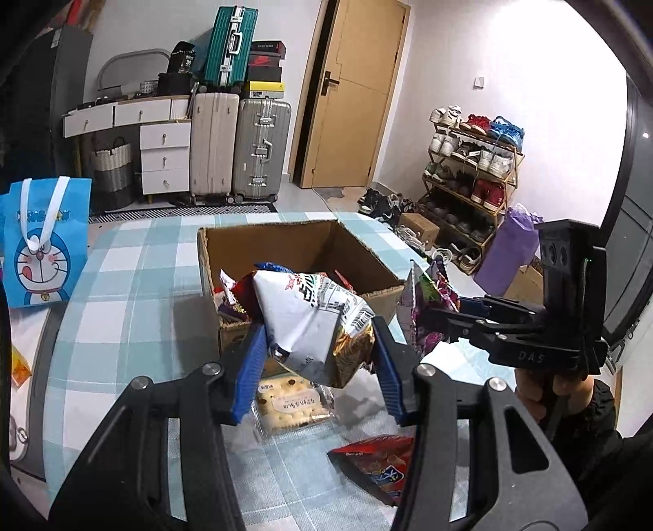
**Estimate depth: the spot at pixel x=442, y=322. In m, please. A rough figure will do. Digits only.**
0.2

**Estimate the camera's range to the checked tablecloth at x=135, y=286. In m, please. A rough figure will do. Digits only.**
0.4

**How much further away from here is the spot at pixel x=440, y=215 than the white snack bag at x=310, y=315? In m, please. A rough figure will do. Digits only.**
2.0

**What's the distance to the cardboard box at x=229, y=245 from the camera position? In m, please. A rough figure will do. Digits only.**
0.4

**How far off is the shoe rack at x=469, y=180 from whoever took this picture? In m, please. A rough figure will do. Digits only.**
1.9

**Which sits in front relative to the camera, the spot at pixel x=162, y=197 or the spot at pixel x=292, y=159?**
spot at pixel x=162, y=197

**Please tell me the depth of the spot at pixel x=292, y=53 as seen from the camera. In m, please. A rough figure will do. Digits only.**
2.1

